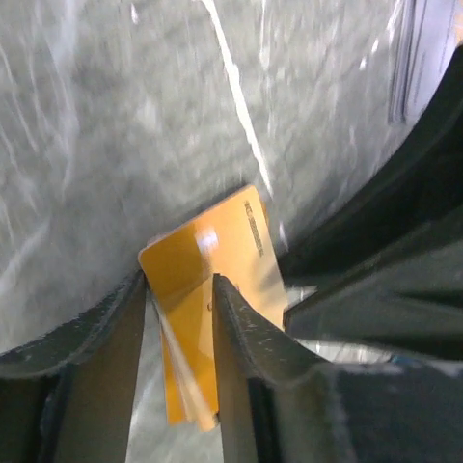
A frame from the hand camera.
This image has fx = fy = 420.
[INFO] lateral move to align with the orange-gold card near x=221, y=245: Right: 1.6 cm
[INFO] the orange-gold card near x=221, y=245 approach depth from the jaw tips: 1.8 cm
